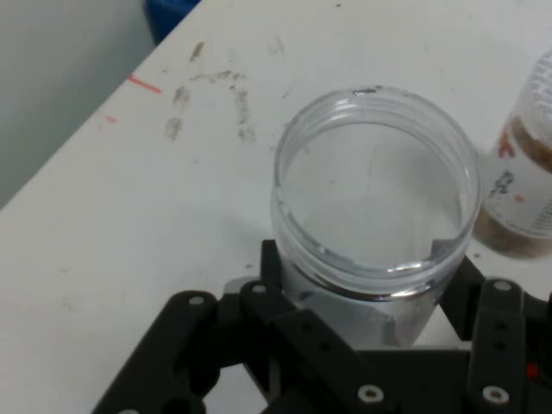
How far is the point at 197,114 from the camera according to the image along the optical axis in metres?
0.397

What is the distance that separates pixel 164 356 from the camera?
4.51 inches

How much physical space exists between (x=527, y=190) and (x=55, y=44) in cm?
44.6

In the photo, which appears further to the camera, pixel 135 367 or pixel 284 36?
pixel 284 36

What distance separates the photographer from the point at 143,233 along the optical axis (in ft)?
1.139

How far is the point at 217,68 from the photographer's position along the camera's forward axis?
420 millimetres

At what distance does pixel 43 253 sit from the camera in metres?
0.343

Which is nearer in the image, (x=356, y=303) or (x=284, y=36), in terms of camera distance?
(x=356, y=303)

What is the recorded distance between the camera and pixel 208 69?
1.380 ft

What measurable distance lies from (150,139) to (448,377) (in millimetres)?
318

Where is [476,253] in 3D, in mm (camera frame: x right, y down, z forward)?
(125, 29, 329)

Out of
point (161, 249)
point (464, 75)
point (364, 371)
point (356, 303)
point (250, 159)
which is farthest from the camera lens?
point (464, 75)

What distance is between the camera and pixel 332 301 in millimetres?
163

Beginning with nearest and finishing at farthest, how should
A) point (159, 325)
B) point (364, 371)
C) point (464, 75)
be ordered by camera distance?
1. point (364, 371)
2. point (159, 325)
3. point (464, 75)

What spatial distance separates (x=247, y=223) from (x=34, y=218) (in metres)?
0.145

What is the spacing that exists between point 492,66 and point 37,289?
0.365 m

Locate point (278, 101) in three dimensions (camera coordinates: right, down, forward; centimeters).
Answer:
(0.1, -8.1, 40.1)

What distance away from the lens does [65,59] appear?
1.743ft

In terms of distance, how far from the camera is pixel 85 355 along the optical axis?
1.010ft

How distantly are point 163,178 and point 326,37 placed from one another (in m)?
0.183

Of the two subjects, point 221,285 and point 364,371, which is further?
point 221,285

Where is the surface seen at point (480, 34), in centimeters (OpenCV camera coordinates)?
(16.6, -14.0, 42.9)
